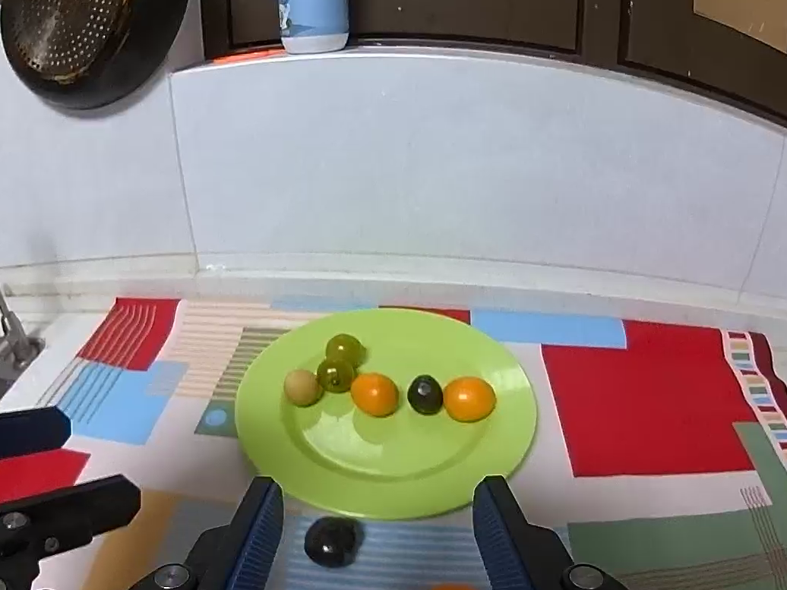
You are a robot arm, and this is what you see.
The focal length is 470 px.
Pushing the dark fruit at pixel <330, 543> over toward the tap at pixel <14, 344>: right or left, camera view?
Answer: left
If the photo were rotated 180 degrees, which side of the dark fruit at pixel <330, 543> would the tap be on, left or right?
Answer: right
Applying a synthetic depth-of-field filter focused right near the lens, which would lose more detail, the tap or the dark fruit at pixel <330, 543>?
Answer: the tap
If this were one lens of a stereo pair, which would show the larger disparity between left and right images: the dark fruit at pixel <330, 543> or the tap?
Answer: the dark fruit
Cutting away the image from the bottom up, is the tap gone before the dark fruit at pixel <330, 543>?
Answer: no
